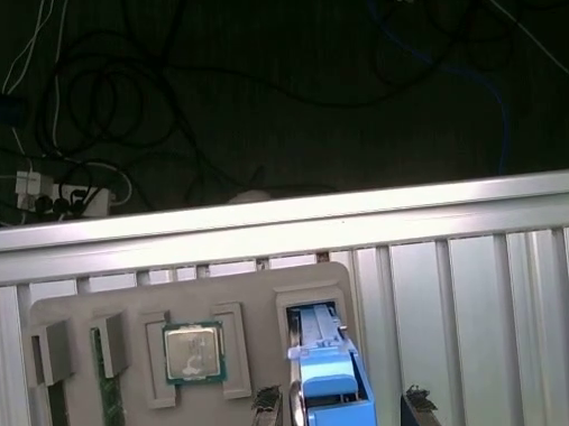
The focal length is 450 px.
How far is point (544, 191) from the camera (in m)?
0.293
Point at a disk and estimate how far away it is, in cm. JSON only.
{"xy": [335, 414], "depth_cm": 13.4}
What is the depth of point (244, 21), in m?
1.086
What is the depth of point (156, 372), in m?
0.274
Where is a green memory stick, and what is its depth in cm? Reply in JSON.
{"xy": [115, 409], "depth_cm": 27.1}
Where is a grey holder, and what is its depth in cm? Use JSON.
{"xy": [81, 308], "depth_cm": 27.9}
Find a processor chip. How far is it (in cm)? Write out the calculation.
Pixel: (193, 352)
Edge pixels: (191, 325), (196, 382)
Apparent size = sqrt((196 - 191)^2 + (382 - 325)^2) = 57 px
Real size ≈ 3.6 cm
Depth = focal length * real size / apparent size = 450 * 3.6 / 57 = 28.4 cm
